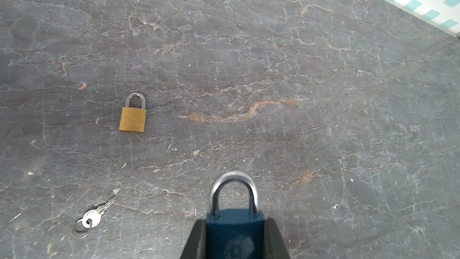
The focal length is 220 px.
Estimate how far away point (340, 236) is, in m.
0.287
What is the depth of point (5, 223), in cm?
19.1
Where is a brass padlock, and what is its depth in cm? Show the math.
Location: (133, 115)
Opposite edges: (122, 110), (145, 113)
Span in pixels = sqrt((145 - 122)^2 + (113 - 110)^2) = 23 px
Physical span: about 2.5 cm
Distance = focal length * physical span / span in pixels = 220 * 2.5 / 23 = 23.9 cm
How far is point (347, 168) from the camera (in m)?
0.319
